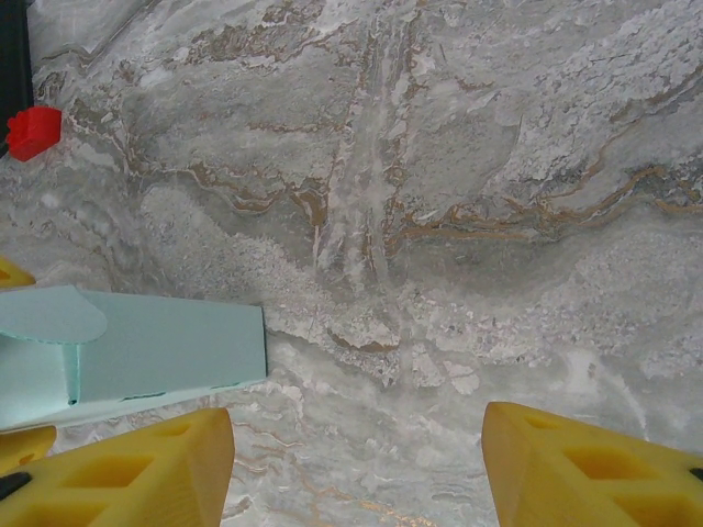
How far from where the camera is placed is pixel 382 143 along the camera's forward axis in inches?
8.80

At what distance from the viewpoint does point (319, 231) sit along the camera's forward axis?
235 millimetres

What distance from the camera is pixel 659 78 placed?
0.17m

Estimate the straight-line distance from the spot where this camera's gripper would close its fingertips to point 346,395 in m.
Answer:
0.12

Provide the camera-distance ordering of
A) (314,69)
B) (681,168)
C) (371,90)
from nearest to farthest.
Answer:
(681,168), (371,90), (314,69)

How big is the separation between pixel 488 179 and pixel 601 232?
52 millimetres

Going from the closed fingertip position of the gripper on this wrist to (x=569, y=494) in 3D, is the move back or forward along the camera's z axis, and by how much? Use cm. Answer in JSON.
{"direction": "back", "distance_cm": 3.4}

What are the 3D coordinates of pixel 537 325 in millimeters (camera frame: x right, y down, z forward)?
(75, 25, 175)

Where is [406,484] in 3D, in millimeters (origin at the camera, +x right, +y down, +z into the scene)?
(24, 99, 191)

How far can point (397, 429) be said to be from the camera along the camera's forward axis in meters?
0.20

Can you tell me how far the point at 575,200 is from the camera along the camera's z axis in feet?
0.57

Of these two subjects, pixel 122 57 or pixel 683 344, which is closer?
pixel 683 344

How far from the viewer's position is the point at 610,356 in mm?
161

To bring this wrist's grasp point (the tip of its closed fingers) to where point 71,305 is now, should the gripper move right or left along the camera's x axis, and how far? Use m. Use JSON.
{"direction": "left", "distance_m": 0.101}

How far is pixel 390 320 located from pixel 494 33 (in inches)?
5.73

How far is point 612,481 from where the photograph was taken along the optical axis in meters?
0.06

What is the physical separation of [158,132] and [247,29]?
10.1cm

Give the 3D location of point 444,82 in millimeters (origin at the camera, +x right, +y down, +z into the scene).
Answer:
(45, -90, 211)

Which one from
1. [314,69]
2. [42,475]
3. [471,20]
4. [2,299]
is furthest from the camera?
[314,69]

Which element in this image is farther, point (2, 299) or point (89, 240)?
point (89, 240)

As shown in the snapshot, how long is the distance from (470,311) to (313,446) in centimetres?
10.5

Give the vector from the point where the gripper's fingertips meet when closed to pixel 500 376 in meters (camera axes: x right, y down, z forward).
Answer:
(0.060, 0.011, 0.085)

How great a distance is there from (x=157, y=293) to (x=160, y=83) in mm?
164

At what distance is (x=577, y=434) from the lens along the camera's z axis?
7.4cm

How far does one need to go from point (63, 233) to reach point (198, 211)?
16.8 centimetres

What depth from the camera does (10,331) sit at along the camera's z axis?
12.9cm

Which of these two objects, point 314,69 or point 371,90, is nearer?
point 371,90
